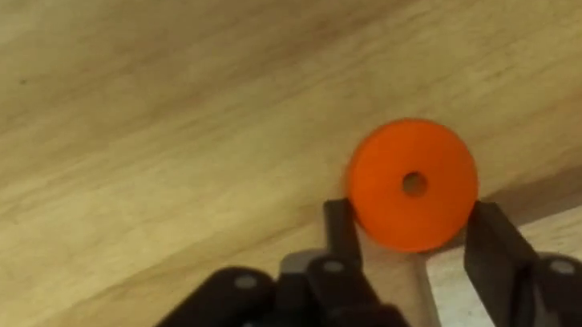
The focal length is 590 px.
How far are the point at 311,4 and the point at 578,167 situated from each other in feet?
0.339

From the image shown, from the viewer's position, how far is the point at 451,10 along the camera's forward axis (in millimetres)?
182

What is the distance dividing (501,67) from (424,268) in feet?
0.224

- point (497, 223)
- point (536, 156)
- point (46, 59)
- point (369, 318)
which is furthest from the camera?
point (536, 156)

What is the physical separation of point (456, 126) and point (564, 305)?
90 mm

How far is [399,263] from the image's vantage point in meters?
0.191

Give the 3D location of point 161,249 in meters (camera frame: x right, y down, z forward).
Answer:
(-0.040, 0.027, 0.181)

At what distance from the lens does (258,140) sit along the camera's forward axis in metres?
0.180

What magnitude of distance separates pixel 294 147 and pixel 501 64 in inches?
2.80

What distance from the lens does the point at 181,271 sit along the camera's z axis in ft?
0.599

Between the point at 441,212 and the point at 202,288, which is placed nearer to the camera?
the point at 202,288

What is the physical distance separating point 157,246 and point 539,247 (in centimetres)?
12.0

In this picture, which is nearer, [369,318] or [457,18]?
[369,318]

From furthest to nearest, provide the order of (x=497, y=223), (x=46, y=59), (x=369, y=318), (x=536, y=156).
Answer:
1. (x=536, y=156)
2. (x=46, y=59)
3. (x=497, y=223)
4. (x=369, y=318)

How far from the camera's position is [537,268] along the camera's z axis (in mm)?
124

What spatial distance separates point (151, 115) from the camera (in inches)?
6.90

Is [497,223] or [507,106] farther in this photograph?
[507,106]

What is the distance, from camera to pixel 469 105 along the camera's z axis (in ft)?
0.612

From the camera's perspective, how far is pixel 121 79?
6.81 inches

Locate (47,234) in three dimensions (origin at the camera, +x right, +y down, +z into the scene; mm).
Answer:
(-72, 21, 176)

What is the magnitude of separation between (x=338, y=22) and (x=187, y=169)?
0.209 ft

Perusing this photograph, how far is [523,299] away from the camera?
5.02 inches

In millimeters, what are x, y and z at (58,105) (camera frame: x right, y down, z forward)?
(-67, -17, 172)
